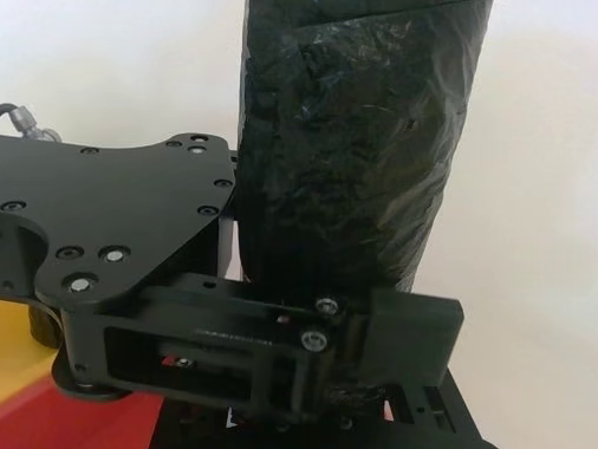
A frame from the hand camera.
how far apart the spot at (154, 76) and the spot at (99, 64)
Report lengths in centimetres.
They're about 6.1 centimetres apart.
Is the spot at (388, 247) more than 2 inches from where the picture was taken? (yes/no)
Yes.
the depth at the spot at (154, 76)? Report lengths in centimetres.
It's 32.3 centimetres away.
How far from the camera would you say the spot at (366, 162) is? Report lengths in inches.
3.6 inches, roughly.
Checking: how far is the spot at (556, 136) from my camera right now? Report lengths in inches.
Maybe 7.8 inches.
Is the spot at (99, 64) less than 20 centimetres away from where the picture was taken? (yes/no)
No.
